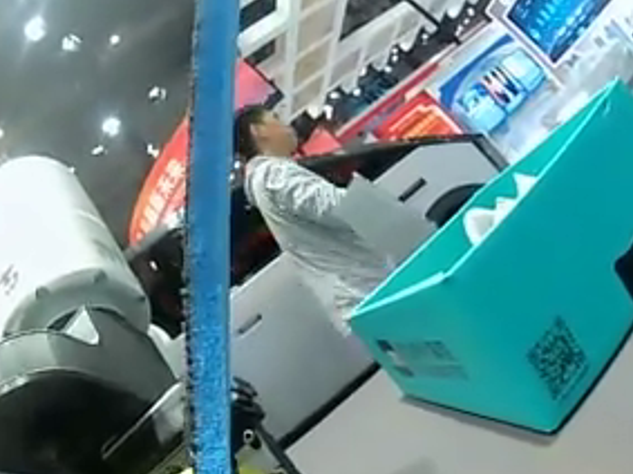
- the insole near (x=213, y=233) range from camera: 79 millimetres
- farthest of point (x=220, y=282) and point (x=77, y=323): point (x=77, y=323)
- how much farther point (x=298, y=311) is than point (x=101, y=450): 2425 millimetres
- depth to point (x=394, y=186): 2842 millimetres
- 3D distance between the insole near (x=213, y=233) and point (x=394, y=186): 2824 millimetres
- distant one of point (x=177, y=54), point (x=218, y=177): point (x=177, y=54)
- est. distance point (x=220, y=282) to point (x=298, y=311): 2566 millimetres
